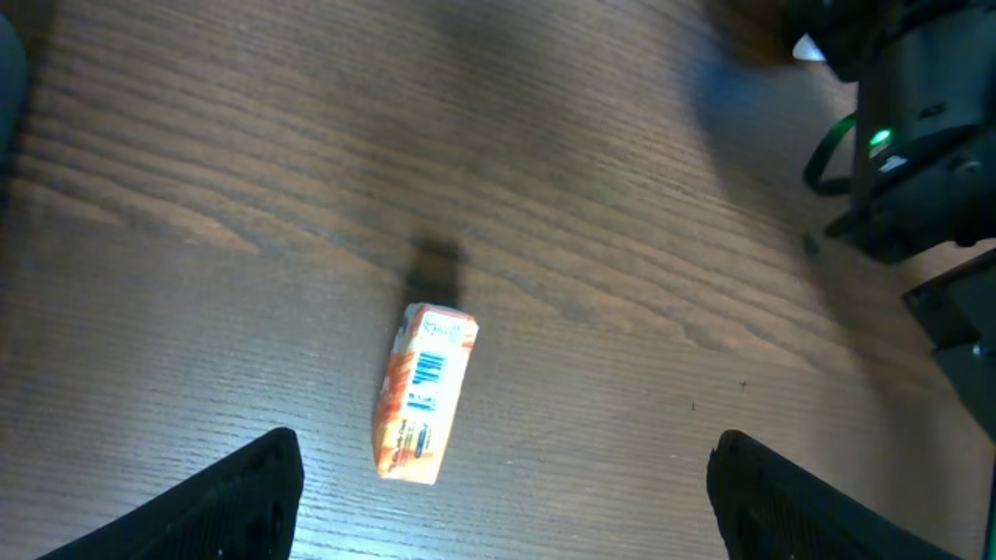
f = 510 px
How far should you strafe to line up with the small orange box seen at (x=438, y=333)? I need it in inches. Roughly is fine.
1in to the left.
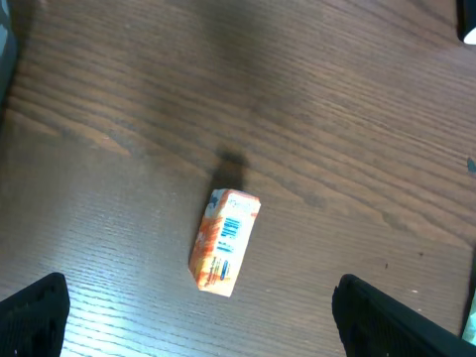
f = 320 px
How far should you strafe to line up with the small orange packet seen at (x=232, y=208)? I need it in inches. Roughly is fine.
1in to the right.
